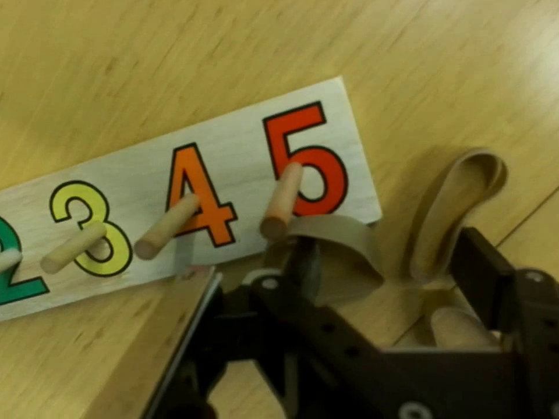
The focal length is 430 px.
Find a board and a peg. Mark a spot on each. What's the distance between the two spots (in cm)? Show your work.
Board: at (220, 159), depth ≈ 15.9 cm
Peg: at (63, 255), depth ≈ 15.1 cm
Difference in the image plane ≈ 6.4 cm
Depth difference = 15.9 − 15.1 = 0.8 cm
Total distance = √(difference in the image plane² + depth difference²) = √(6.4² + 0.8²) = 6.4 cm
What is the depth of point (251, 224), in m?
0.17
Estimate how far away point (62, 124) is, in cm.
16.9
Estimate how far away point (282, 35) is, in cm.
15.1
